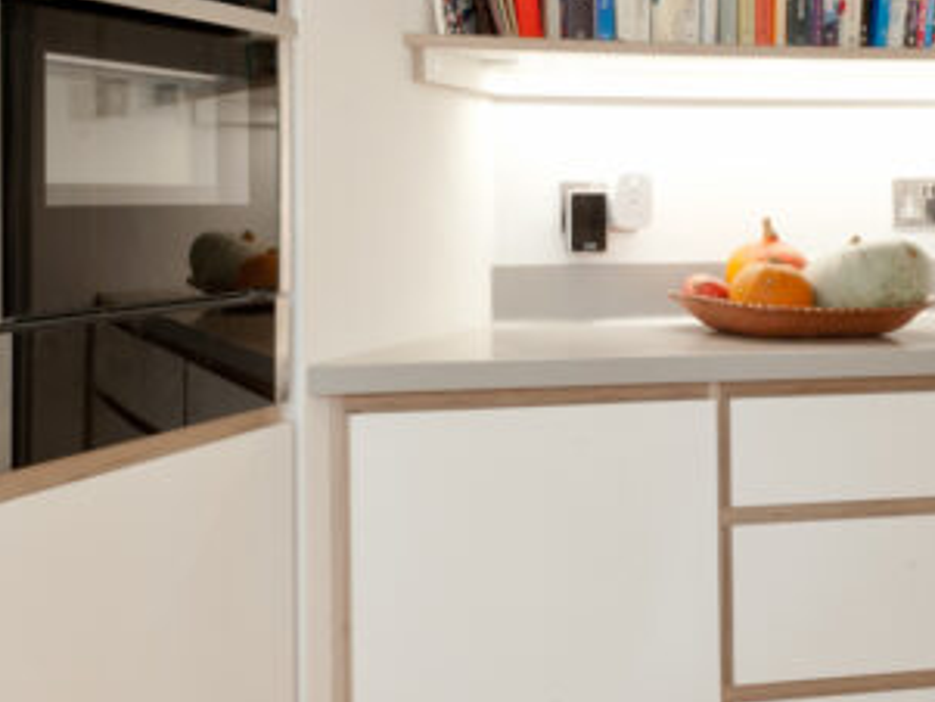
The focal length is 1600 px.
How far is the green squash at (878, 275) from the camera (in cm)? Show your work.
Edges: (810, 276), (931, 274)
Physical span ≈ 18.3 cm
Span in pixels = √((931 - 810)² + (276 - 274)²) = 121 px
Distance = focal length · physical span / span in pixels = 1600 · 18.3 / 121 = 242.0 cm
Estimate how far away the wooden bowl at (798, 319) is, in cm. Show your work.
Edges: (677, 301), (914, 319)
Physical span ≈ 35.7 cm
Span in pixels = √((914 - 677)² + (319 - 301)²) = 238 px
Distance = focal length · physical span / span in pixels = 1600 · 35.7 / 238 = 240.0 cm
